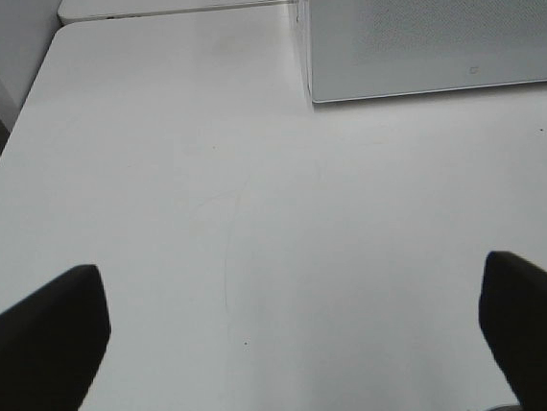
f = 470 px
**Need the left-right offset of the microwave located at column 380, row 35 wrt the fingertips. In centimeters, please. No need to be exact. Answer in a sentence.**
The lateral move that lines the hand up with the microwave located at column 380, row 35 is 9 cm to the right.

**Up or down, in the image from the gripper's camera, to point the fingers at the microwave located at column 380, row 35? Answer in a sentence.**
Judging by the wrist camera, the tool tip reaches alignment with the microwave located at column 380, row 35 by moving up.

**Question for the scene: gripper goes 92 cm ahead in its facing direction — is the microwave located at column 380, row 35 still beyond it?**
no

